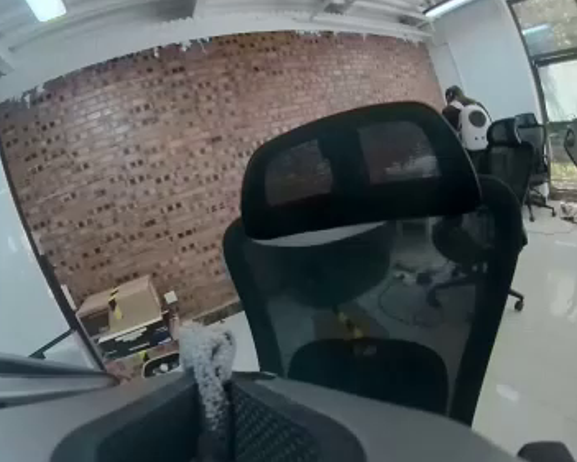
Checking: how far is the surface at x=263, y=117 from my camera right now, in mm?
It's 1983 mm away.
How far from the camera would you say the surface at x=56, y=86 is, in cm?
Somewhere near 116.4 cm.
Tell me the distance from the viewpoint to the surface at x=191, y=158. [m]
I'd estimate 1.728 m.
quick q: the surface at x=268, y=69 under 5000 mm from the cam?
yes
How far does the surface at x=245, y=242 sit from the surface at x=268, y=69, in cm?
It comes to 204.9 cm.
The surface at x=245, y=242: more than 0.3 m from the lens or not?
yes
